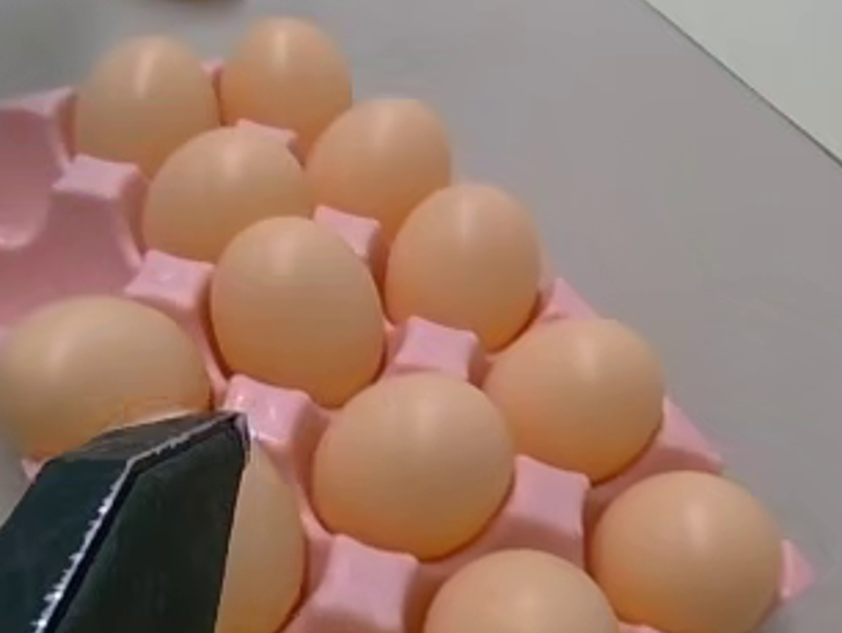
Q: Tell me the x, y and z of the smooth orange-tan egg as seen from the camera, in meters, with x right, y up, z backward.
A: (-0.019, -0.015, -0.223)
